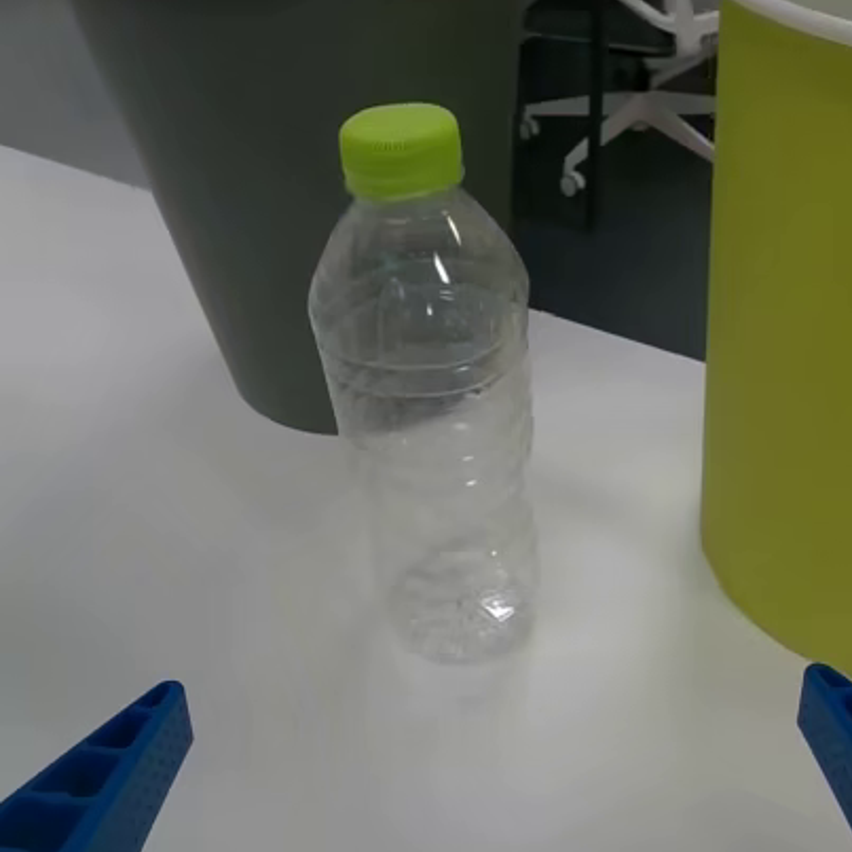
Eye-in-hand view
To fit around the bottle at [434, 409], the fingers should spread 6.2 cm.
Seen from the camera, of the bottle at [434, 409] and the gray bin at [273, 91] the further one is the gray bin.
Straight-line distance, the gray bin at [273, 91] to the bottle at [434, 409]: 14.7 cm.
